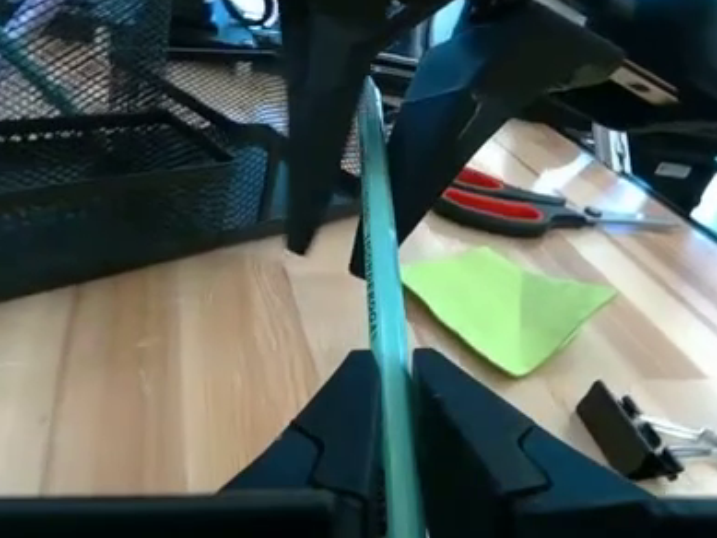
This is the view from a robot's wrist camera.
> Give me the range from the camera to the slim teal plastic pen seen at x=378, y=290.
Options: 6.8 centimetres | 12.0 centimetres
12.0 centimetres
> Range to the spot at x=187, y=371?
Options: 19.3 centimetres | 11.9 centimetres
19.3 centimetres
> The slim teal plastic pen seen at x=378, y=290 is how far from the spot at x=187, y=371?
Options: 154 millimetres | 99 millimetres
99 millimetres
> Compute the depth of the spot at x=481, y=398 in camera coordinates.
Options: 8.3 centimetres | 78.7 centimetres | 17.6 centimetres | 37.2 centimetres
8.3 centimetres
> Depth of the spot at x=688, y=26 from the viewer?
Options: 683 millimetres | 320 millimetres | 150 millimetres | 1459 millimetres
150 millimetres
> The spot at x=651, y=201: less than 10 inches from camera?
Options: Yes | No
No
